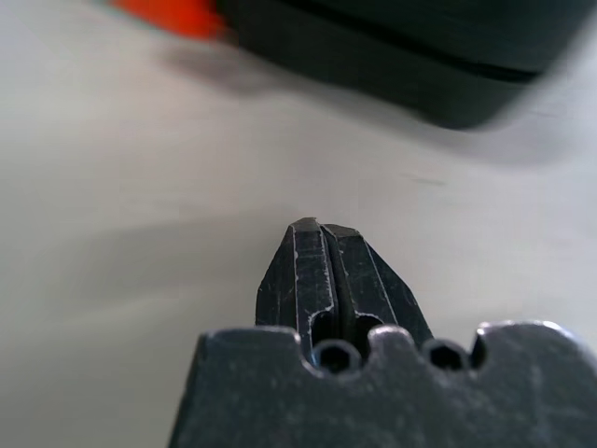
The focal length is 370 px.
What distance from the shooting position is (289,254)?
75 mm

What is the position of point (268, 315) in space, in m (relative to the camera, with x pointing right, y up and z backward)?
(-0.005, -0.016, -0.064)

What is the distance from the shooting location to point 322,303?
0.064 metres

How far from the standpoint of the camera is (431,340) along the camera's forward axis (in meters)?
0.058

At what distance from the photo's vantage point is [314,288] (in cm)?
6.7

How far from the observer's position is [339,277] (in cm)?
7.1

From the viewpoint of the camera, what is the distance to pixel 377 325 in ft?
0.203

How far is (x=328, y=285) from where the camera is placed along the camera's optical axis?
0.068m

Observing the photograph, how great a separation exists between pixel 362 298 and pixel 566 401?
0.031 meters

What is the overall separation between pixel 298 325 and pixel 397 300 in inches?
0.74

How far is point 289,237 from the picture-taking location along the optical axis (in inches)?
3.16

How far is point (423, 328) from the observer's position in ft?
0.200

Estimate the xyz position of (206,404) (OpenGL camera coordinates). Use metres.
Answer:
(-0.011, -0.023, -0.046)

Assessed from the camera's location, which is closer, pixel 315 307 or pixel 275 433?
pixel 275 433

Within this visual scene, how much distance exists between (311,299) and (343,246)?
0.052ft

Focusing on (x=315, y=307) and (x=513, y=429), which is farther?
(x=315, y=307)

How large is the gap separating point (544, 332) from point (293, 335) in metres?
0.038

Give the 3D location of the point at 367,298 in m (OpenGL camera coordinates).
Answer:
(0.013, -0.013, -0.065)
